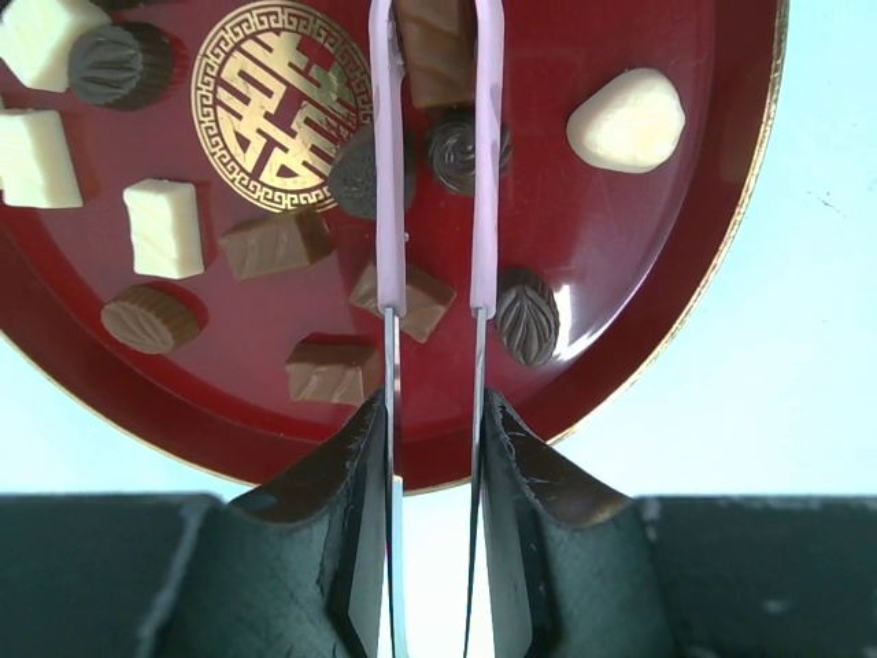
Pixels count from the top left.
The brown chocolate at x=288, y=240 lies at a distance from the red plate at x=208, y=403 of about 4.1 inches.
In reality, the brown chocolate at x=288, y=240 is 0.8 inches wide.
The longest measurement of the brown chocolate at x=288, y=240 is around 1.5 inches.
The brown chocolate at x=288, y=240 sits 7.5 inches from the camera.
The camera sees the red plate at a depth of 9.8 inches.
